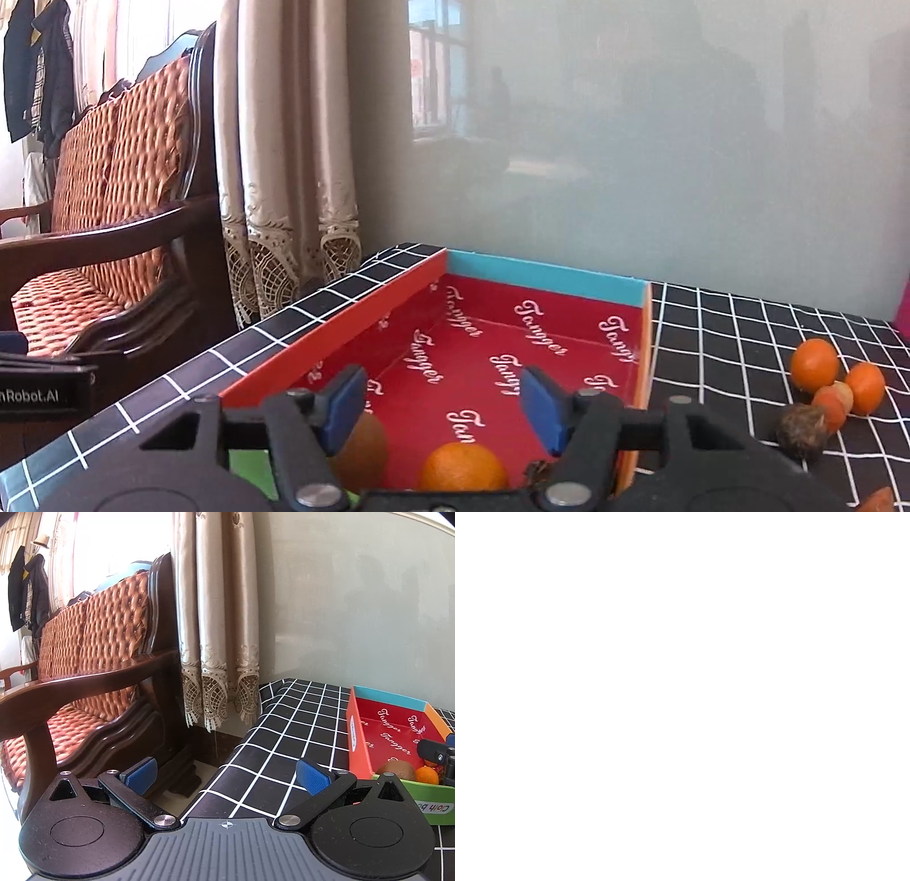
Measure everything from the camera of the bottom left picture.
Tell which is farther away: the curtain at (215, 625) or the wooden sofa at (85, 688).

curtain

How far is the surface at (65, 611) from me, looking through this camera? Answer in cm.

86.0

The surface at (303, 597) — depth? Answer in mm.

489

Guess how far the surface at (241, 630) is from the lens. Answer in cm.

52.4

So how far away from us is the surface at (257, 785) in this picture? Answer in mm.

216

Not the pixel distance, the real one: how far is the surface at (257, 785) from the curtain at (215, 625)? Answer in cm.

38.7

